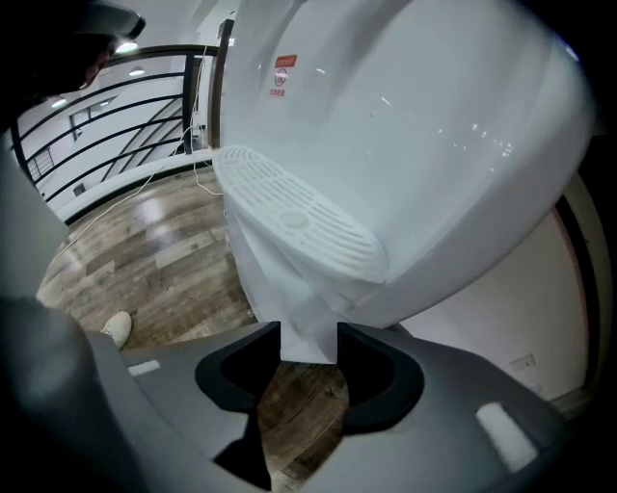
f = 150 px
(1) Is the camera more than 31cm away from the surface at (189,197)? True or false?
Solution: True.
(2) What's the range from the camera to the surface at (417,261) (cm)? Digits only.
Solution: 5.7
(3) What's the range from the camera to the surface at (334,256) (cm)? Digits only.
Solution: 7.8
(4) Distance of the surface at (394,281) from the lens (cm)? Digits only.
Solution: 6.9
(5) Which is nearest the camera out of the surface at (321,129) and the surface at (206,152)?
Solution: surface at (321,129)
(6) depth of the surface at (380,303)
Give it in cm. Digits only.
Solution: 7.9
